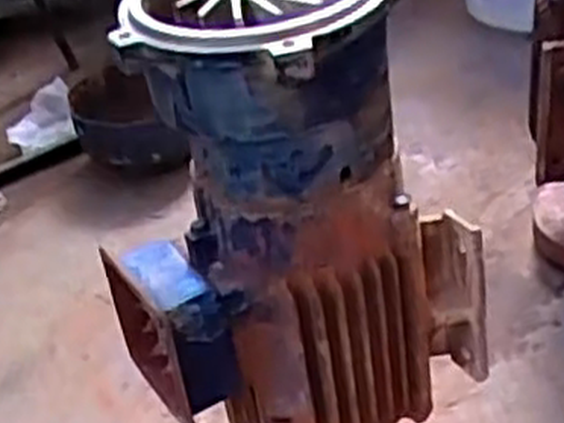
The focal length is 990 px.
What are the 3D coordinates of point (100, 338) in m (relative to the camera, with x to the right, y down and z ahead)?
(-0.192, 0.135, 1.057)

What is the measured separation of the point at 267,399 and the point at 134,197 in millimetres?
689

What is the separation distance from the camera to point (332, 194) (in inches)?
23.85

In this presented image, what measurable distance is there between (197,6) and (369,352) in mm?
257

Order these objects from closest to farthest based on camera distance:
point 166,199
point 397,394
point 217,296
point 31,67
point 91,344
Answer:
point 217,296 → point 397,394 → point 91,344 → point 166,199 → point 31,67

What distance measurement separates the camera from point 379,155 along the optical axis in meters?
0.616

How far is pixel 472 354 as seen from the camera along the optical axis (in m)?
0.721

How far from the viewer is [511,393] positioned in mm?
896

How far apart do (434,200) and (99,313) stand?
423 mm

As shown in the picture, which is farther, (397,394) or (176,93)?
(397,394)

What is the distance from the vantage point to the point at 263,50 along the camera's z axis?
1.731 ft

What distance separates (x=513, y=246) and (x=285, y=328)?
53.7 centimetres

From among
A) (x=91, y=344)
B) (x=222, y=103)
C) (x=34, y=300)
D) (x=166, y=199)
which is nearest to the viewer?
(x=222, y=103)

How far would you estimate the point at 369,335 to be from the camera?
0.666 meters

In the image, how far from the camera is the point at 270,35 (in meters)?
0.525

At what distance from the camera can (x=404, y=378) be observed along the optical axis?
70.6 centimetres

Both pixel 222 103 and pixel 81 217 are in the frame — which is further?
pixel 81 217

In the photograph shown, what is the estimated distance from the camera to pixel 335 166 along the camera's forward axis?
1.947 feet

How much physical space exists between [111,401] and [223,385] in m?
0.340

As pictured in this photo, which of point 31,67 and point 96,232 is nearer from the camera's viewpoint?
point 96,232

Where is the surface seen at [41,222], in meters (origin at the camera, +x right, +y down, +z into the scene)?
(-0.322, 0.014, 1.337)

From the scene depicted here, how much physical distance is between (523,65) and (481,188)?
55.3 cm

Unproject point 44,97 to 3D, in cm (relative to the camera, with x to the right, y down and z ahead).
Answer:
(-39.4, -18.9, 165.9)
